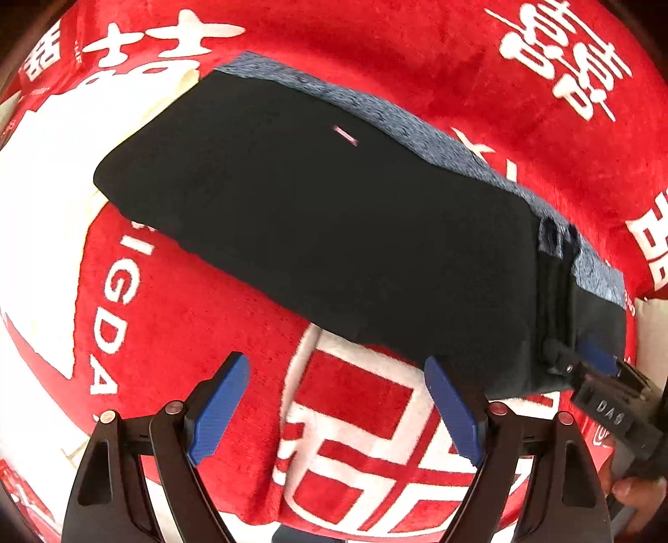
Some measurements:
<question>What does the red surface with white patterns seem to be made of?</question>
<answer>Soft, plush fabric</answer>
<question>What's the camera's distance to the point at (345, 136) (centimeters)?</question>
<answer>16.6 centimeters</answer>
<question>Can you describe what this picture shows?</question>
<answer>A robotic gripper with blue pads is above a black and grey piece of cloth lying on red fabric with white characters and patterns, while another gripper at the right holds the cloth's end.</answer>
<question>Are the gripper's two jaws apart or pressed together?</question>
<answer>The two jaws are apart, with a clear gap between them.</answer>
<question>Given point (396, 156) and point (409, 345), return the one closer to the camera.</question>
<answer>point (409, 345)</answer>
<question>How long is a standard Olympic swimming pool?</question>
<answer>A standard Olympic swimming pool is 50 metres long.</answer>
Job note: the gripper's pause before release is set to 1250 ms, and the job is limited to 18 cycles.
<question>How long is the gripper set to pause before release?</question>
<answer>1250 ms</answer>
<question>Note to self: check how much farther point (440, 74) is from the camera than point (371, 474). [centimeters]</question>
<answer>3.8 centimeters</answer>
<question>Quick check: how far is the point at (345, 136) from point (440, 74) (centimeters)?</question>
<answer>14.6 centimeters</answer>
